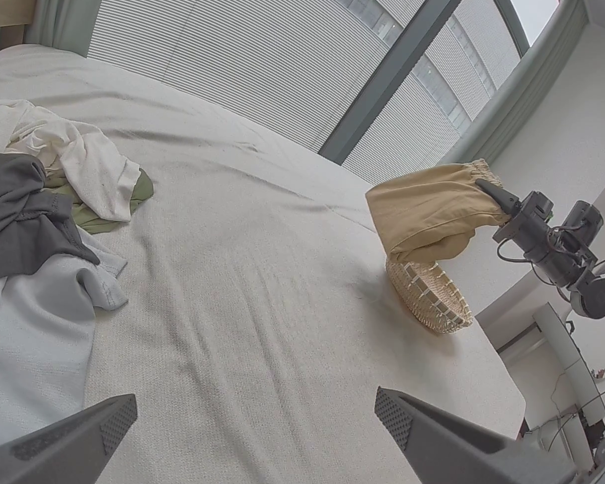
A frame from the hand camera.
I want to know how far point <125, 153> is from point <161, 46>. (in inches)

about 35.3 inches

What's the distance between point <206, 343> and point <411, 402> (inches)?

about 8.1 inches

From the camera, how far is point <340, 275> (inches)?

about 19.3 inches

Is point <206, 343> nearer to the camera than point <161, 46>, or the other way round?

point <206, 343>

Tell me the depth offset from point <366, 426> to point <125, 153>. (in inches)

about 3.6 inches

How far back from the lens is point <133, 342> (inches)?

about 7.1 inches

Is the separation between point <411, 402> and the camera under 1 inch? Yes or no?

no

